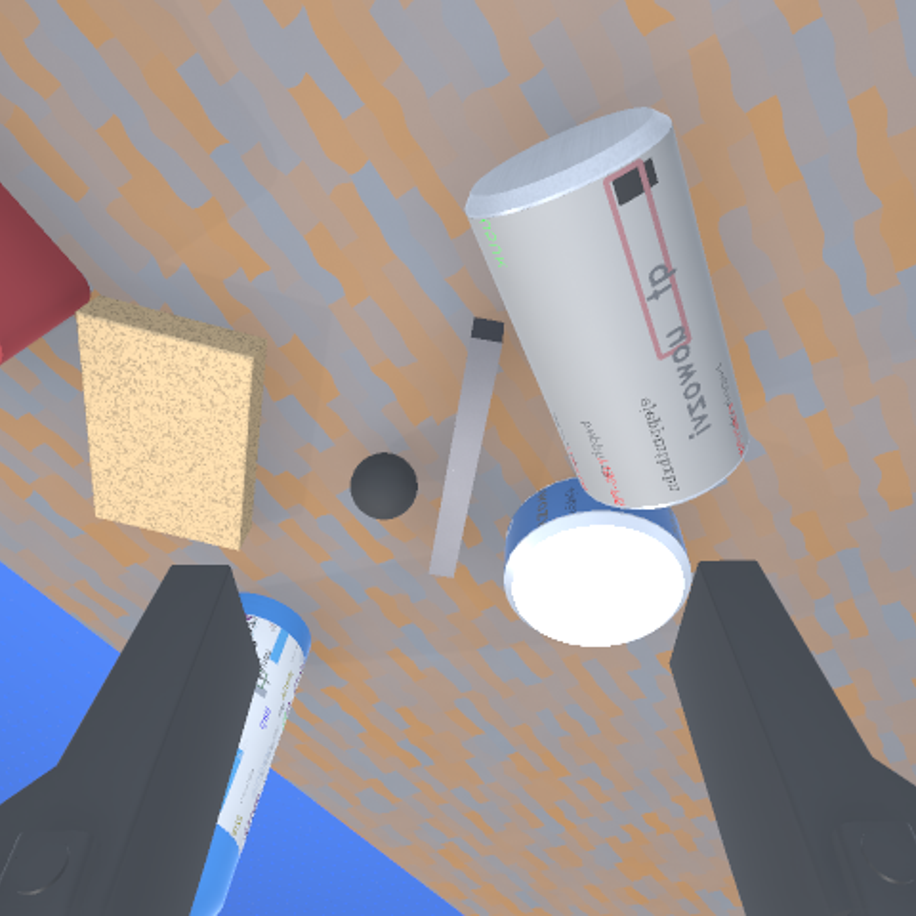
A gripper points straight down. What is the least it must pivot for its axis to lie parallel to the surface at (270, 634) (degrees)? About 0 deg.
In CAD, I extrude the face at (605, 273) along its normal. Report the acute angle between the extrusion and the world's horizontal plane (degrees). About 86 deg.
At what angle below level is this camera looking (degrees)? About 55 deg.
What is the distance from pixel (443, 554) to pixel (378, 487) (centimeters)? About 5.2 cm.
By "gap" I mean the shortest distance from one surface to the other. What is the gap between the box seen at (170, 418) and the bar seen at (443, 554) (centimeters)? About 8.5 cm.
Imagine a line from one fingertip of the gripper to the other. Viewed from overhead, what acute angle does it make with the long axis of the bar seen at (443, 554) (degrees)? About 81 deg.
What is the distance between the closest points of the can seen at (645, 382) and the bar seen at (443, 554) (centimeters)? About 1.1 cm.
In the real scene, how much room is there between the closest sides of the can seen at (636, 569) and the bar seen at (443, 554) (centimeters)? About 2.2 cm.
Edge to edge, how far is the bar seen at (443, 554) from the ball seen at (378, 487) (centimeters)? About 1.2 cm.
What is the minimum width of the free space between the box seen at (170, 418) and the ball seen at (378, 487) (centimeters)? About 4.7 cm.
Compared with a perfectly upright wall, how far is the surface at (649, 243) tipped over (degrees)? About 60 deg.
